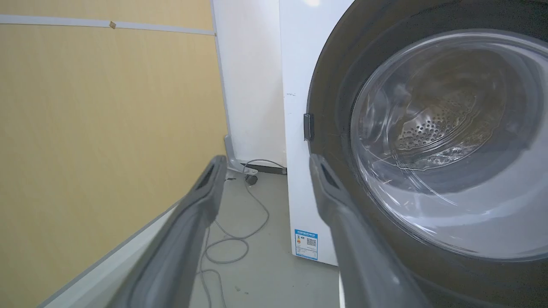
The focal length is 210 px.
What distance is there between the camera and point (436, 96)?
409 mm

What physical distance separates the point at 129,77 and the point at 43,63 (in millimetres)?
216

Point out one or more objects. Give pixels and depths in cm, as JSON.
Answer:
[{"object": "door", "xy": [427, 149], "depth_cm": 45.4}]

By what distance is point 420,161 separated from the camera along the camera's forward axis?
463mm

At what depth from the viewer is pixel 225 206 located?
39.60 inches

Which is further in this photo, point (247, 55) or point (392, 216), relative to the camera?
point (247, 55)

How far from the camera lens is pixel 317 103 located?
1.403 ft

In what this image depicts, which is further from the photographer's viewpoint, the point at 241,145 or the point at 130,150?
the point at 241,145

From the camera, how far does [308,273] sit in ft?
2.120

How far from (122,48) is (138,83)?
112mm

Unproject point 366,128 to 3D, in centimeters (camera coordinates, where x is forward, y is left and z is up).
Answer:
(47.2, -20.9, 4.3)

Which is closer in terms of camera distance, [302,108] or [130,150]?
[302,108]

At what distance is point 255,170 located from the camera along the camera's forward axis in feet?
3.979

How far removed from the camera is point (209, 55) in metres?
0.985

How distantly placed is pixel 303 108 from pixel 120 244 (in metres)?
0.791

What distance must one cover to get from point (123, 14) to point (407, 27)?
756 mm

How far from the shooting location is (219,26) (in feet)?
3.245

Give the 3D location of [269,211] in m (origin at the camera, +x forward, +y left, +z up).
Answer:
(0.939, 0.016, -0.289)
